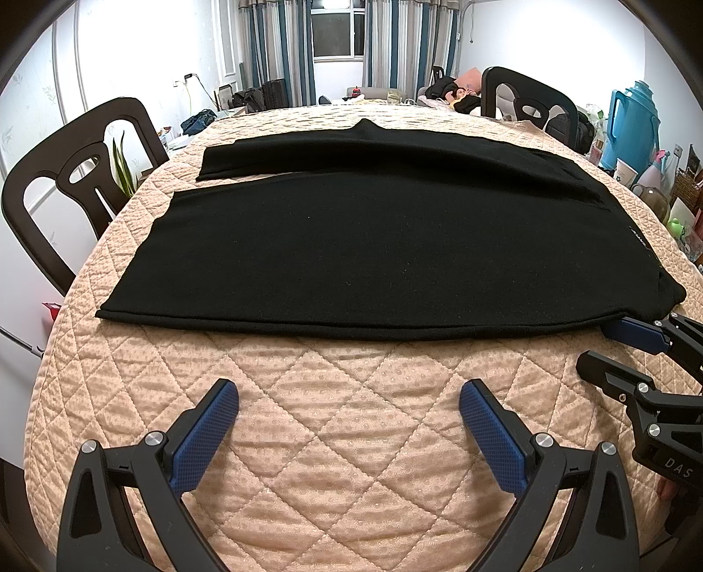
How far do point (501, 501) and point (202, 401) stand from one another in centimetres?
13.1

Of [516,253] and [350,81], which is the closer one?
[516,253]

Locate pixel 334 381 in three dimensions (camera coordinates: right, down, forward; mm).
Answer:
(-6, 34, 118)

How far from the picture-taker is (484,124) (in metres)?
0.45

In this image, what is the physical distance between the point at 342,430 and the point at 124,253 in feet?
0.76

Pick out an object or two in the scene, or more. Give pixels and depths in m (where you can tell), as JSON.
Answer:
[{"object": "blue thermos jug", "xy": [633, 123]}, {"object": "quilted peach cover", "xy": [352, 444], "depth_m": 0.099}]

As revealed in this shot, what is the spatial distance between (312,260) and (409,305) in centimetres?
6.6

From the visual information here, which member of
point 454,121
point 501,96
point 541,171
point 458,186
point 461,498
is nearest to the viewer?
point 461,498

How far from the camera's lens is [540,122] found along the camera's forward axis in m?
0.53

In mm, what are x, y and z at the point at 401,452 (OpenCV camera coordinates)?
(22, 60, 96)

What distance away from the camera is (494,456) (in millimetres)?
75

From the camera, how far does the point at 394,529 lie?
0.248ft

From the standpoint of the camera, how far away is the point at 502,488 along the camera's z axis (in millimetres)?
63

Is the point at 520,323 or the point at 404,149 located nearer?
the point at 520,323

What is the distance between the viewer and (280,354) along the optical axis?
12.7 centimetres

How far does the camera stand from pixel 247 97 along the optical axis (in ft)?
7.92

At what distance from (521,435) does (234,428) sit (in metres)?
0.11

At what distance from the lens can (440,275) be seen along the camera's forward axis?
16.1 cm
